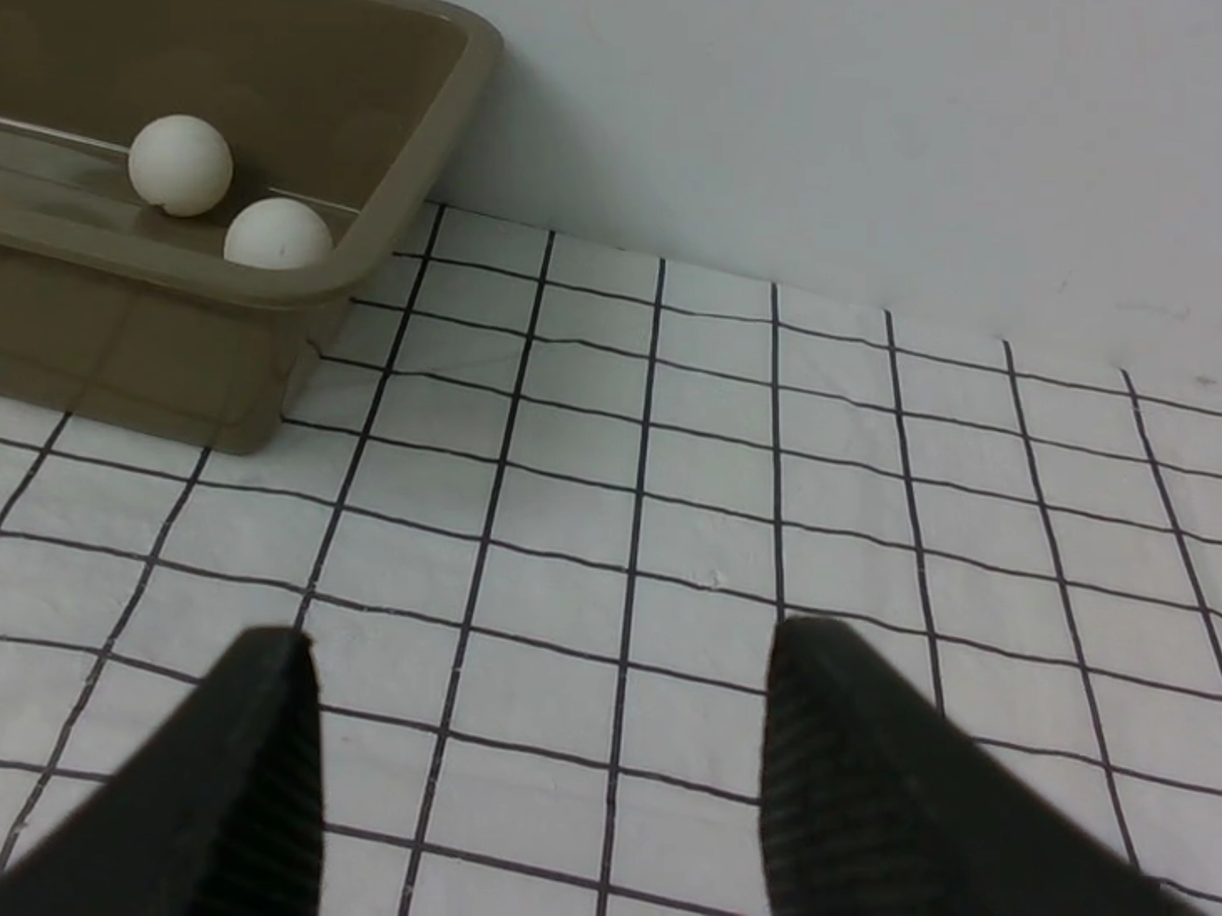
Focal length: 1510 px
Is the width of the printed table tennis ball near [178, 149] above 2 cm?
Yes
